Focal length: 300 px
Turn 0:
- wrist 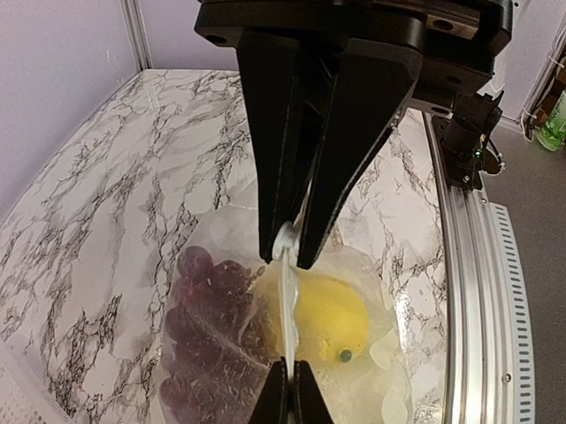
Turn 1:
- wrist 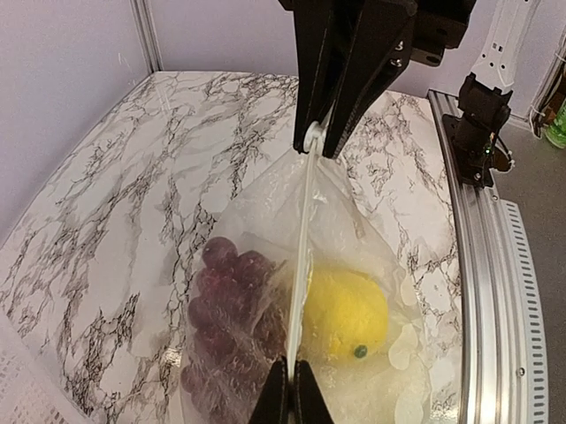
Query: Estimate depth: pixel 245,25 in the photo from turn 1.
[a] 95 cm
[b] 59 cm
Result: [b] 59 cm
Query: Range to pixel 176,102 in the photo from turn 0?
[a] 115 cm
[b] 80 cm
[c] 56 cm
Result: [c] 56 cm
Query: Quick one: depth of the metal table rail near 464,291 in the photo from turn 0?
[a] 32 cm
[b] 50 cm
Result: [a] 32 cm
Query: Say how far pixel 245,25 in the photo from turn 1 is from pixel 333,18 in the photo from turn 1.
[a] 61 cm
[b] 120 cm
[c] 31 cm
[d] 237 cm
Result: [a] 61 cm
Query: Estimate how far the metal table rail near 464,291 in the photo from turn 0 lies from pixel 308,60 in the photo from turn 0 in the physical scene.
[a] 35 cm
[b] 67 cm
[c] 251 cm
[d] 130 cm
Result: [a] 35 cm
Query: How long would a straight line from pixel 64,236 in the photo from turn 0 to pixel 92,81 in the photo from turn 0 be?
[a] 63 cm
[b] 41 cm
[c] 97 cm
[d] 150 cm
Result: [b] 41 cm
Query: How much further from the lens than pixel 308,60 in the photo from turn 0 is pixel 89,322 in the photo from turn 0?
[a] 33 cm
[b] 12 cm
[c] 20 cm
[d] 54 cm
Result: [c] 20 cm
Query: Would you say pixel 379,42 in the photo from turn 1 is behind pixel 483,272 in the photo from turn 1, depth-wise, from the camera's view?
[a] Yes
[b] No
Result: [b] No
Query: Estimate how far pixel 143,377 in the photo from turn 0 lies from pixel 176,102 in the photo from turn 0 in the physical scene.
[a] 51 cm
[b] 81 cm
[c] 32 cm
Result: [a] 51 cm
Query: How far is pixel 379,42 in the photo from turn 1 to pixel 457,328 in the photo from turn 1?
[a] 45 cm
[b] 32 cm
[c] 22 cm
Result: [b] 32 cm
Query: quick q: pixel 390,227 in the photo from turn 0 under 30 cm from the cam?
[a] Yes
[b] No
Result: [b] No
